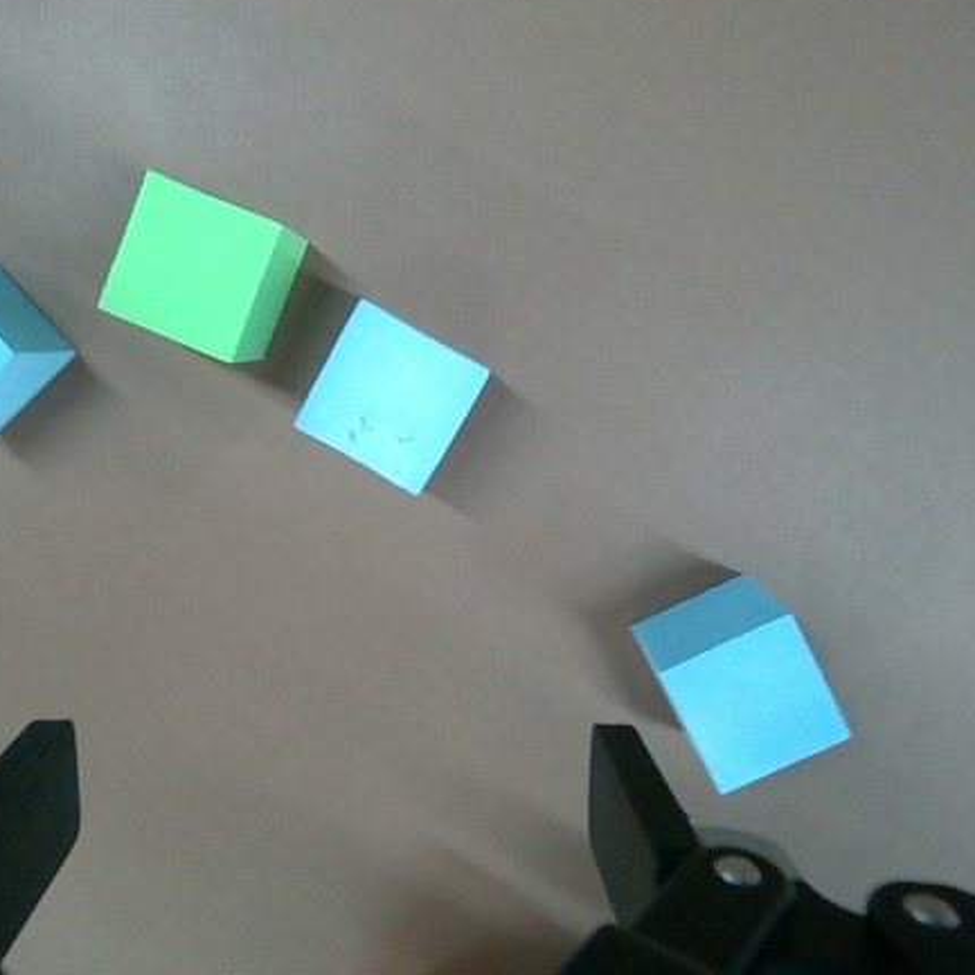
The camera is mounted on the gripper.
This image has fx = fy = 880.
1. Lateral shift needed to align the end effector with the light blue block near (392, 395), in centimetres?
Approximately 1.2 cm to the right.
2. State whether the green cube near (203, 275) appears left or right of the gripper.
Looks like left.
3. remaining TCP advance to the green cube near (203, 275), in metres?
The green cube near (203, 275) is 0.201 m ahead.
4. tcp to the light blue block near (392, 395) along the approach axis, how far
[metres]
Approx. 0.199 m.
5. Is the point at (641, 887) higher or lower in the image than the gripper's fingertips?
The point at (641, 887) is lower in the image.
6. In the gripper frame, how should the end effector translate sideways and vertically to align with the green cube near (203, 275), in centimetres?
The gripper should go 6.5 cm to the left and 11.3 cm up.
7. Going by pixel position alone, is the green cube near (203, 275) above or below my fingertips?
In the photo, the green cube near (203, 275) is above the fingertips.
